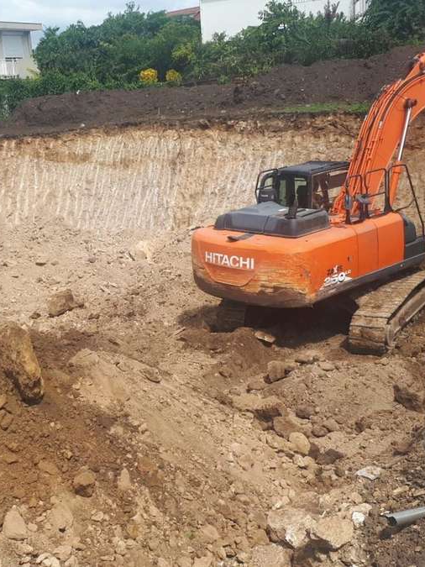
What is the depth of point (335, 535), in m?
5.63
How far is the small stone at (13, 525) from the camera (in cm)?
592.6
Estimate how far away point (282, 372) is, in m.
8.61
